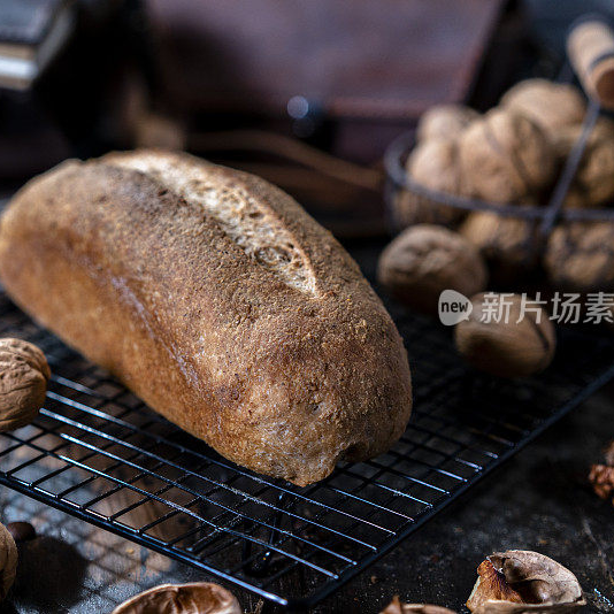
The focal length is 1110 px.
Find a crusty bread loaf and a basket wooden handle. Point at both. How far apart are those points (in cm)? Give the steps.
Crusty bread loaf: pixel (212, 306), depth: about 38.4 cm
Basket wooden handle: pixel (600, 63), depth: about 45.7 cm
Difference across the image: about 18.7 cm
Depth difference = 45.7 - 38.4 = 7.3 cm
Straight-line distance = sqrt(difference across the image^2 + depth difference^2) = sqrt(18.7^2 + 7.3^2) = 20.1 cm
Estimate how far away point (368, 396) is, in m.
0.363
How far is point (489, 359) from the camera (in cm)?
42.8
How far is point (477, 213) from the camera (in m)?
0.503
